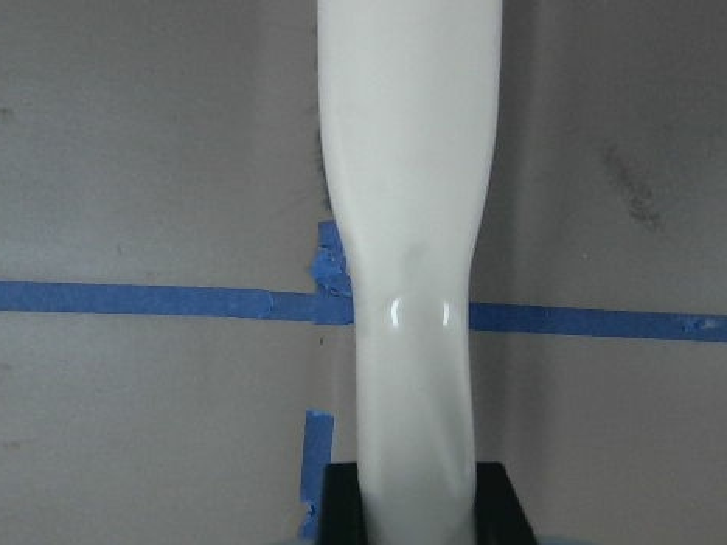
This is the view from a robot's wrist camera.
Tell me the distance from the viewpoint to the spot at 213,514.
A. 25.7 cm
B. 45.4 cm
A. 25.7 cm
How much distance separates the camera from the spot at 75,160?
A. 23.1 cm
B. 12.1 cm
A. 23.1 cm
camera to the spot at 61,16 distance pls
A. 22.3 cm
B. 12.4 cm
A. 22.3 cm
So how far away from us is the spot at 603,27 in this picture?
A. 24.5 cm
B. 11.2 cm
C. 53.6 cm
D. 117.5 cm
A. 24.5 cm
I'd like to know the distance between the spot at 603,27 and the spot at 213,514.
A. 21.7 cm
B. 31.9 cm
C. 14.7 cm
A. 21.7 cm
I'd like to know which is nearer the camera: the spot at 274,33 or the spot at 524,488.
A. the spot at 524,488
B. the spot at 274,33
B. the spot at 274,33
